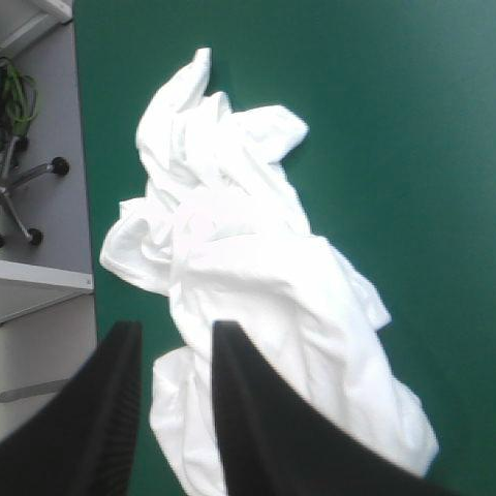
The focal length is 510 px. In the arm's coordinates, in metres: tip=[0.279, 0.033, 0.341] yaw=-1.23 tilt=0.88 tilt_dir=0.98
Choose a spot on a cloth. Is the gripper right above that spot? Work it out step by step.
Cloth: pixel (216, 238)
Where the gripper would land: (427, 365)
Gap right in the image ≈ -0.124 m
Gap up in the image ≈ 0.098 m
Image right, in the arm's axes = (cos(yaw), sin(yaw)) = (cos(-1.23), sin(-1.23)) = (0.334, -0.942)
Image up, in the arm's axes = (-sin(yaw), cos(yaw)) = (0.942, 0.334)
Move = gap right · image right + gap up · image up = -0.124 · (0.334, -0.942) + 0.098 · (0.942, 0.334) = (0.051, 0.150) m
Goal = tip + move = (0.279, 0.033) + (0.051, 0.150) = (0.330, 0.183) m
Length of the move = √(0.051² + 0.150²) = 0.158 m
Lined up (within 0.02 m)? 0.158 ≥ 0.02, so no
